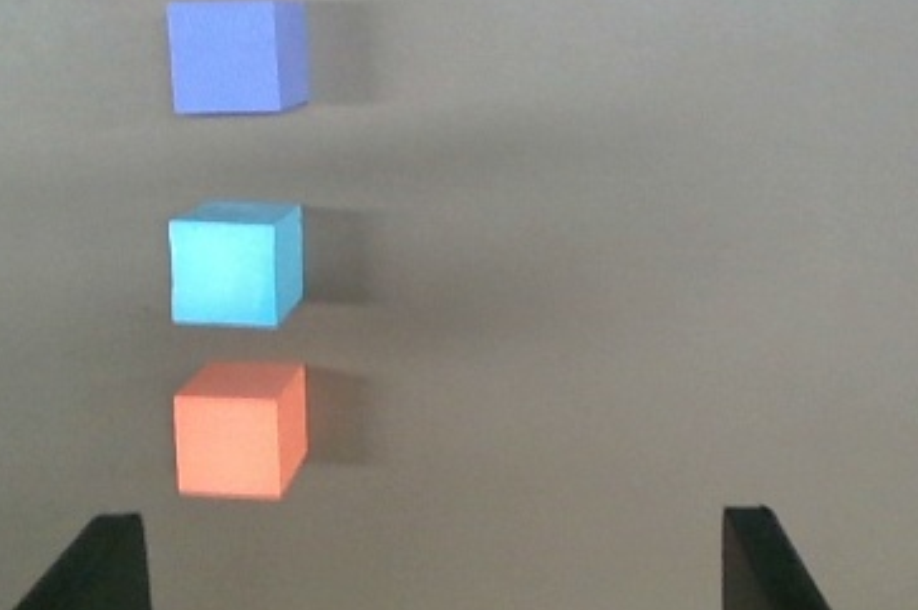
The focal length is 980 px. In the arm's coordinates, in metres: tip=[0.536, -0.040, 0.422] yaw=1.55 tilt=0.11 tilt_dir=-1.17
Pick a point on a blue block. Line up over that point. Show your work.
Blue block: pixel (238, 51)
Where the gripper would land: (545, 156)
Error right in the image ≈ -0.161 m
Error up in the image ≈ 0.066 m
Image right, in the arm's axes = (cos(yaw), sin(yaw)) = (cos(1.55), sin(1.55)) = (0.021, 1.000)
Image up, in the arm's axes = (-sin(yaw), cos(yaw)) = (-1.000, 0.021)
Move = error right · image right + error up · image up = -0.161 · (0.021, 1.000) + 0.066 · (-1.000, 0.021) = (-0.069, -0.160) m
Target = tip + move = (0.536, -0.040) + (-0.069, -0.160) = (0.467, -0.200) m
Length of the move = √((-0.069)² + (-0.160)²) = 0.174 m
Lined up to begin with (within 0.02 m)? 0.174 ≥ 0.02, so no
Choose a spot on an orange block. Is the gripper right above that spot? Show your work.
Orange block: pixel (238, 412)
Where the gripper would land: (545, 156)
Error right in the image ≈ -0.176 m
Error up in the image ≈ -0.142 m
Image right, in the arm's axes = (cos(yaw), sin(yaw)) = (cos(1.55), sin(1.55)) = (0.021, 1.000)
Image up, in the arm's axes = (-sin(yaw), cos(yaw)) = (-1.000, 0.021)
Move = error right · image right + error up · image up = -0.176 · (0.021, 1.000) + (-0.142) · (-1.000, 0.021) = (0.138, -0.179) m
Target = tip + move = (0.536, -0.040) + (0.138, -0.179) = (0.674, -0.219) m
Length of the move = √(0.138² + (-0.179)²) = 0.226 m
Lined up (within 0.02 m)? 0.226 ≥ 0.02, so no
